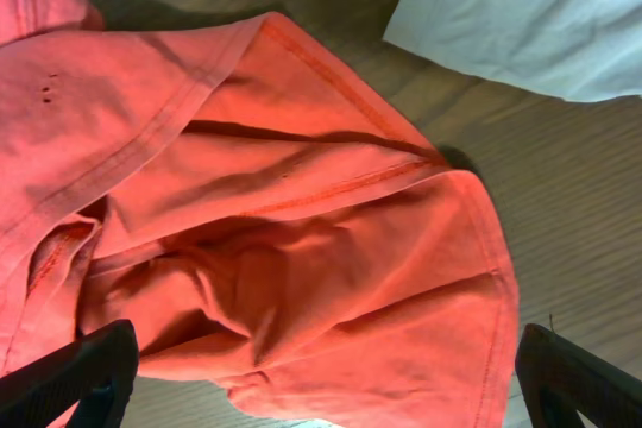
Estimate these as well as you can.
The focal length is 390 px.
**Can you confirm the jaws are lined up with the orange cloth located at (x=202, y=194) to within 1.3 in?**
no

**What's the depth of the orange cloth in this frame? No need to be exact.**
8 in

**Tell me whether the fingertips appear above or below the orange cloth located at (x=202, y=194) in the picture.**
below

